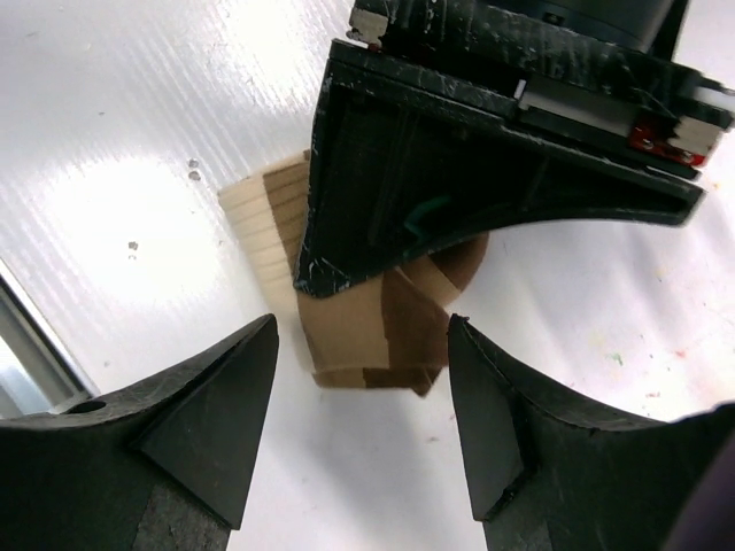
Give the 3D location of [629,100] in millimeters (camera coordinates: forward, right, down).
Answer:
(101, 57, -39)

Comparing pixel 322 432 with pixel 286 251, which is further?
pixel 322 432

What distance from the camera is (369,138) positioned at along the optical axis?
13.0cm

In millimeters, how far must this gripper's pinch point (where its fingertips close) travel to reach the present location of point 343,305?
16

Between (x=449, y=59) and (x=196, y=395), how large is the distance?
96 millimetres

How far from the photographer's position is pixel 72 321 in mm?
185

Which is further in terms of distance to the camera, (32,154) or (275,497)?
(275,497)

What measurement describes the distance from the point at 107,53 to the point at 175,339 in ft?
0.398

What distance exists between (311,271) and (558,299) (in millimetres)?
133

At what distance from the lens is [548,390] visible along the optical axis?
0.283 feet

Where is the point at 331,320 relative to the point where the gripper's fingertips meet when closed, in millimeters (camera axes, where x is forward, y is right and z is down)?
(14, -11, -1)

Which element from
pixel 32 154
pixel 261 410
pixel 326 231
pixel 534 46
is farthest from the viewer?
pixel 32 154

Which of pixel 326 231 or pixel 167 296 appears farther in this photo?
pixel 167 296

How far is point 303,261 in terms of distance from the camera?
159mm

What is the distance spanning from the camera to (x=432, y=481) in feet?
0.720

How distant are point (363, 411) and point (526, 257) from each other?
109 mm

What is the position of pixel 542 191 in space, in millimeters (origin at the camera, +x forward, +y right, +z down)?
(120, 44, -22)

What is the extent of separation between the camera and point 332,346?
0.162m

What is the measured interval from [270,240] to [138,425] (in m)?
0.104

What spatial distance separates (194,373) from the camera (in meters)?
0.094

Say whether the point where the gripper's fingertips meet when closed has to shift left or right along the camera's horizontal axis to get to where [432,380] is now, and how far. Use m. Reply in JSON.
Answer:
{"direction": "right", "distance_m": 0.025}

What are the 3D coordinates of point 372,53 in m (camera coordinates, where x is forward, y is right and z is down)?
(0.112, -0.001, -0.055)

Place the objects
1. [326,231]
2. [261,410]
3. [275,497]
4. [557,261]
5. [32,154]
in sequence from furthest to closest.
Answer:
[557,261] > [275,497] > [32,154] > [326,231] > [261,410]

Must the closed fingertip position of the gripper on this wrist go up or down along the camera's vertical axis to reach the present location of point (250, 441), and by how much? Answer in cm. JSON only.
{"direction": "down", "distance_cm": 2.6}

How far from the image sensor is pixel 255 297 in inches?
7.83

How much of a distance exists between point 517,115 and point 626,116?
2.7 cm

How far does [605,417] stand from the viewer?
7.1 centimetres
